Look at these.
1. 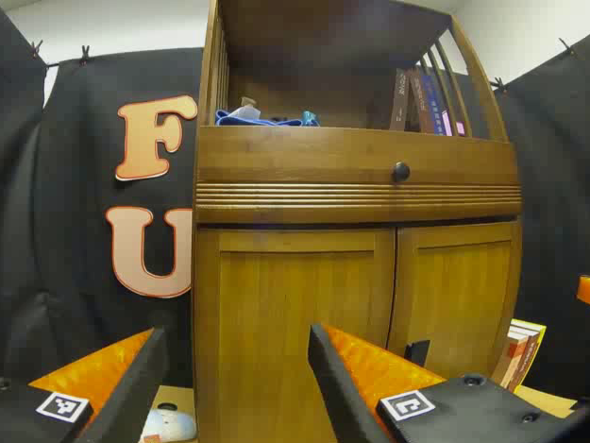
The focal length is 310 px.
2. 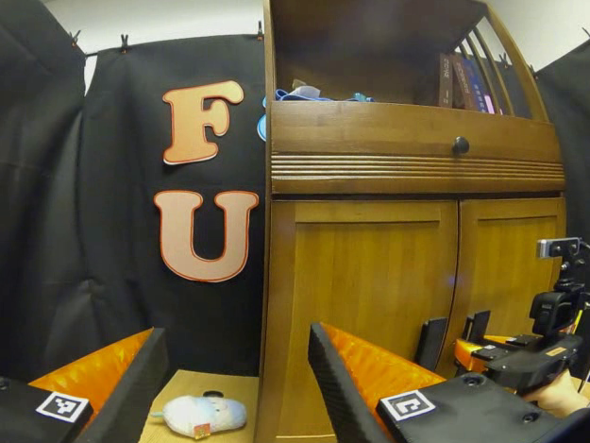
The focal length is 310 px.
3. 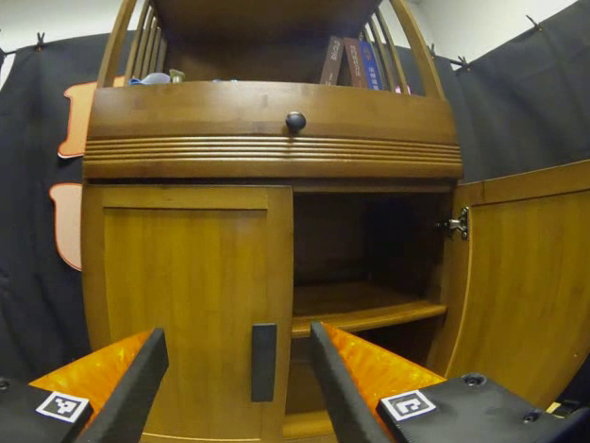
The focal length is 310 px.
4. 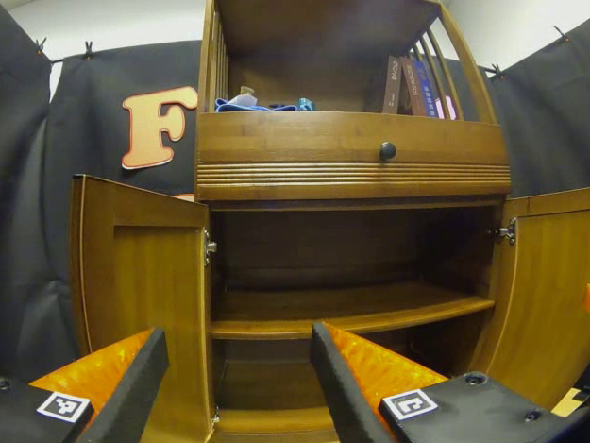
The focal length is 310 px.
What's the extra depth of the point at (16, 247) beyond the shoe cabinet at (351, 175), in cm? 18.2 centimetres
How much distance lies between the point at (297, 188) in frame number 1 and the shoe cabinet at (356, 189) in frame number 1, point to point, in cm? 8.5 centimetres
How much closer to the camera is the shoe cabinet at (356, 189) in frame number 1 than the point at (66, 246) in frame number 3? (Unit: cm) 33.1 centimetres
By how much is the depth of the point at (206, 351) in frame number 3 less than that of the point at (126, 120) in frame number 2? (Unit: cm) 53.6 centimetres
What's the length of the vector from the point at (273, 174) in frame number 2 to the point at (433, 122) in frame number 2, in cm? 27.3 centimetres
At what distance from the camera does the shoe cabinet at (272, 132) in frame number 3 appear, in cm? 38.3 centimetres
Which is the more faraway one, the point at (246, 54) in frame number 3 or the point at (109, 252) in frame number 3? the point at (246, 54) in frame number 3
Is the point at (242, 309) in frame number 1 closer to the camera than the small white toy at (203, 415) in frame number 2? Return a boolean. true
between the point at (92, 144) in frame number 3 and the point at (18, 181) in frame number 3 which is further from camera the point at (18, 181) in frame number 3
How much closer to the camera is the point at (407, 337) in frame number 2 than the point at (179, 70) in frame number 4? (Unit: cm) 52.6 centimetres
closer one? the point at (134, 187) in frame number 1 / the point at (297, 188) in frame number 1 the point at (297, 188) in frame number 1
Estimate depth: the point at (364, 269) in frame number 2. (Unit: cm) 41.8 centimetres
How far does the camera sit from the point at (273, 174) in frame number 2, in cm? 40.6 centimetres
